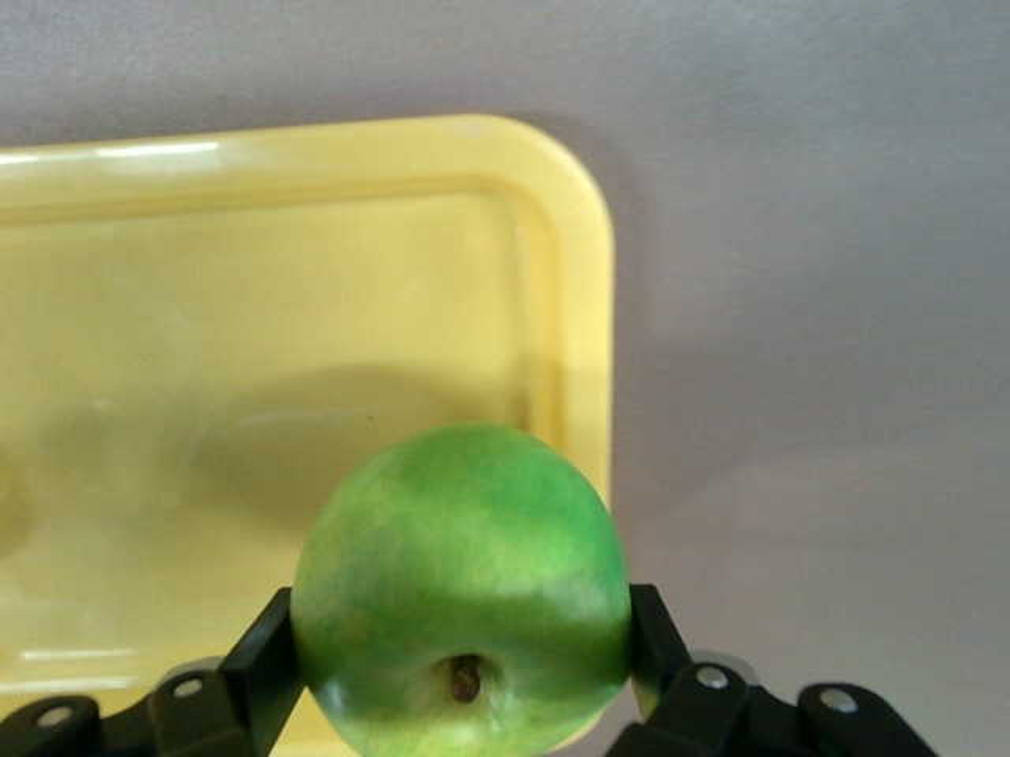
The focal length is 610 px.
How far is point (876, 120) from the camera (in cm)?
17.8
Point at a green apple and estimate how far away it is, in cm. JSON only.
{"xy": [458, 568], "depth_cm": 11.9}
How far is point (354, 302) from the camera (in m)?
0.198
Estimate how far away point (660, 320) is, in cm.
20.6
